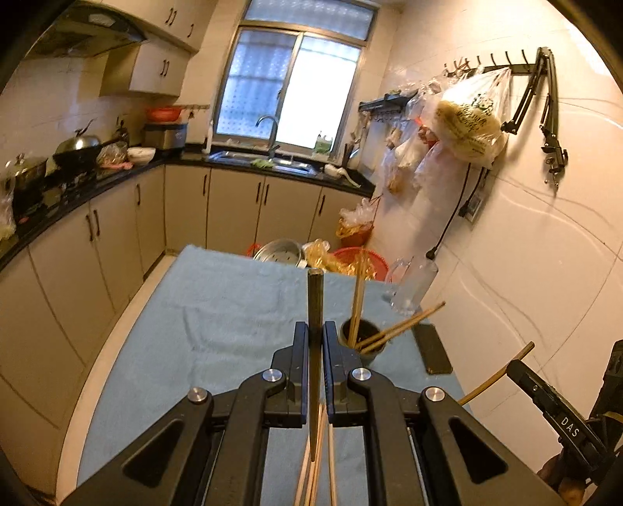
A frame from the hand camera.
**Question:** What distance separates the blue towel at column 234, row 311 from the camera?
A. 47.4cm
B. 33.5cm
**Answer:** A. 47.4cm

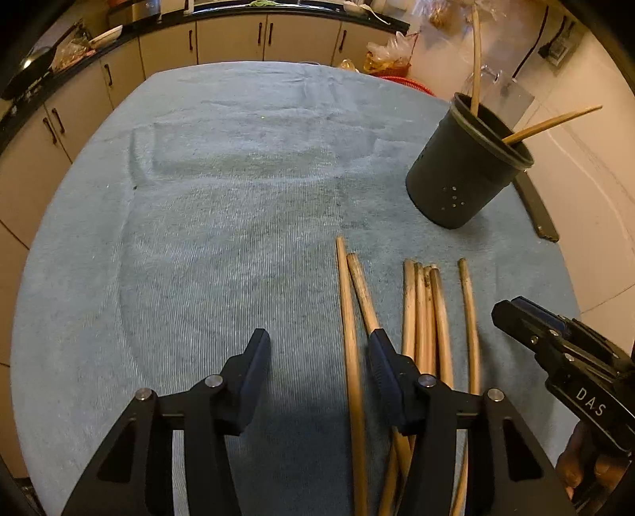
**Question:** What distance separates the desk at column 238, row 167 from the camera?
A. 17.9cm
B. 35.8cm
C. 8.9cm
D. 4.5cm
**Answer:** A. 17.9cm

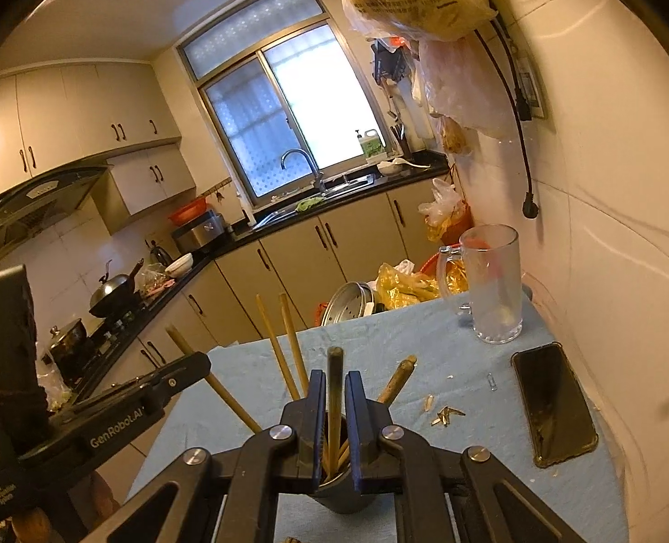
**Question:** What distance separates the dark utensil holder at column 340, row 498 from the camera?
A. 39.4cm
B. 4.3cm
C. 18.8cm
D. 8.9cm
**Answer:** C. 18.8cm

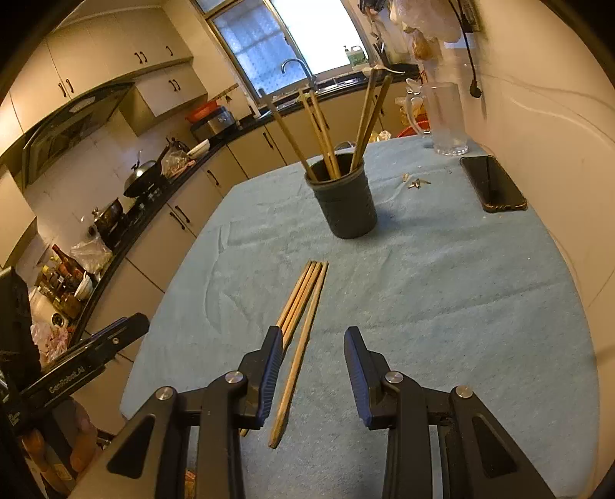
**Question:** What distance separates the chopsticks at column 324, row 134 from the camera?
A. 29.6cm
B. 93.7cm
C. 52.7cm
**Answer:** A. 29.6cm

